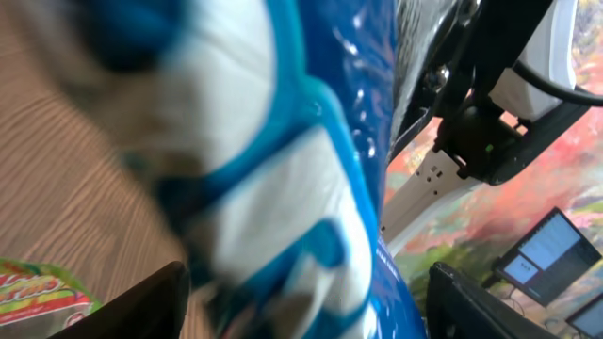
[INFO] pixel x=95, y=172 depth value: 18 inches
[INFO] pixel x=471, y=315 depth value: 3 inches
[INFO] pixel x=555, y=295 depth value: 57 inches
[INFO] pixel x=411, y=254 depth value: 56 inches
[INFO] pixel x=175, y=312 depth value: 3 inches
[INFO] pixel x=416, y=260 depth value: 57 inches
